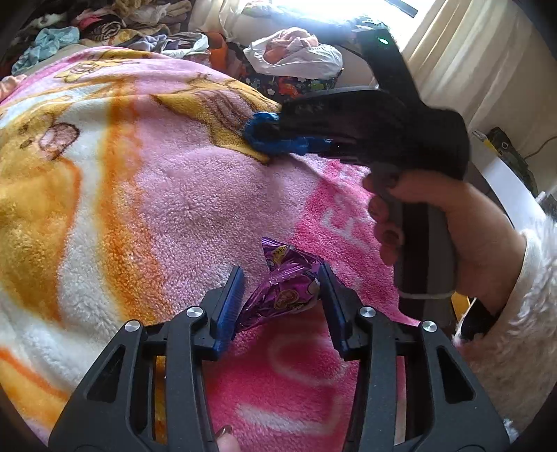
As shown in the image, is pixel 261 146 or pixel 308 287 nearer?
pixel 308 287

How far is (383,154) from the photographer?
10.8 centimetres

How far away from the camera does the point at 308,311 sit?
0.118m

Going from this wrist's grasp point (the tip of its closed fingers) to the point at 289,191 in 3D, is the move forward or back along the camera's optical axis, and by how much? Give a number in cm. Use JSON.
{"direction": "forward", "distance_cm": 4.5}

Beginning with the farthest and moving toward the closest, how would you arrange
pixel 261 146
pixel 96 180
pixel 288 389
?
pixel 261 146 > pixel 96 180 > pixel 288 389

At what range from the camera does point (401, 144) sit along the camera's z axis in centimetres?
9.1

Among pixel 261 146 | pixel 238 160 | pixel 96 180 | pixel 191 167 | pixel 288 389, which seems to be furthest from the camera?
pixel 261 146

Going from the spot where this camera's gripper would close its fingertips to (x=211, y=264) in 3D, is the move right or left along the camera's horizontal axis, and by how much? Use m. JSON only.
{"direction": "left", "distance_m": 0.037}

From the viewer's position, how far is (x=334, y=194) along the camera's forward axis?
199mm

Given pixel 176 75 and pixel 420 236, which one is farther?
pixel 176 75

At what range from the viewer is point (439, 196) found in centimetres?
8.9

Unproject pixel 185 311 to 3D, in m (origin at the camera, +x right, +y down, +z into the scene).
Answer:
(-0.038, 0.036, 0.075)

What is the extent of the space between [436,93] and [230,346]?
141.3 cm

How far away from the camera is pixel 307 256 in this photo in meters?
0.125

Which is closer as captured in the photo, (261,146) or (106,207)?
(106,207)

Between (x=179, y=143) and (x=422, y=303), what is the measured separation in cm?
21.2

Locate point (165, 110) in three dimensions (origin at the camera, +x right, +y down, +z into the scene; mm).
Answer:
(-109, -107, 166)

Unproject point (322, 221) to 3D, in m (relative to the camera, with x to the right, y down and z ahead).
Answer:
(0.035, 0.001, 0.170)

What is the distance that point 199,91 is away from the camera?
19.4 centimetres

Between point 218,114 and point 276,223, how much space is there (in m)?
0.131

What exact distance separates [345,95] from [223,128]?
0.445 feet

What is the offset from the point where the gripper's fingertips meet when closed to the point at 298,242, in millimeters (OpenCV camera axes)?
(14, -20, 19)

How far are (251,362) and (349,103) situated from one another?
140mm

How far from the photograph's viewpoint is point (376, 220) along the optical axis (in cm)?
12.8

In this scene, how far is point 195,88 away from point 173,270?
0.221 metres

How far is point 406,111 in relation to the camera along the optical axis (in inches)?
3.36

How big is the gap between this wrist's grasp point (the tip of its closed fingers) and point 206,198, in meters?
0.069
